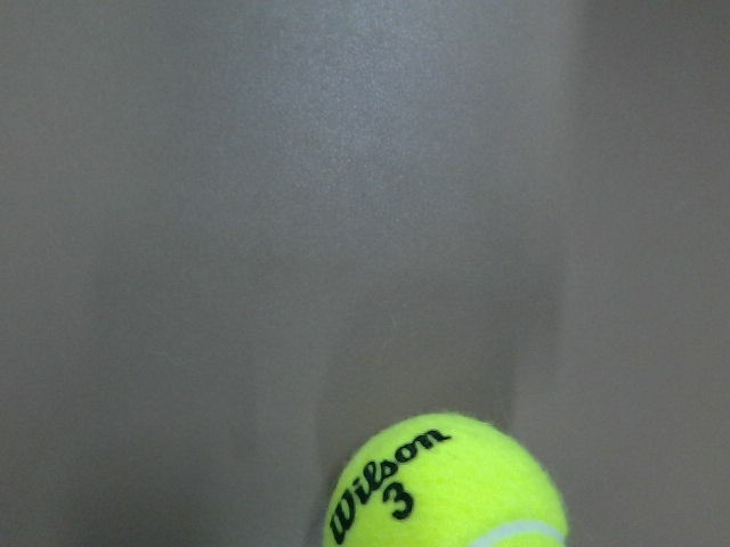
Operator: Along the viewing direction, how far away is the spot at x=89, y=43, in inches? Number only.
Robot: 7.2
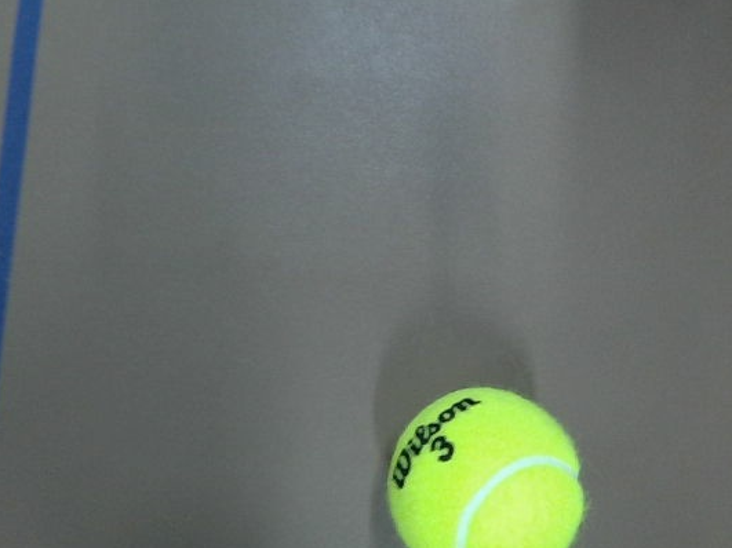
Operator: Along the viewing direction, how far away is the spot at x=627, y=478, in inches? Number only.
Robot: 11.3
